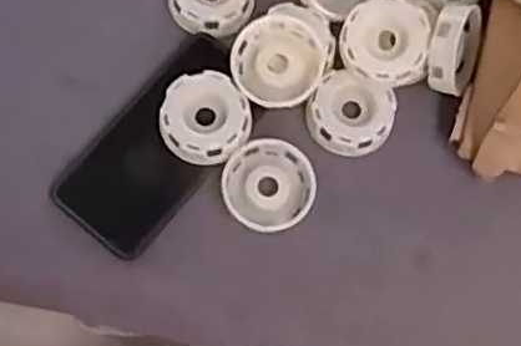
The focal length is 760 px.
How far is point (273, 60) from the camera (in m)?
0.513
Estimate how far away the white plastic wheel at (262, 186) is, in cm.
51.6
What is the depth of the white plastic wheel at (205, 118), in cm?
51.6
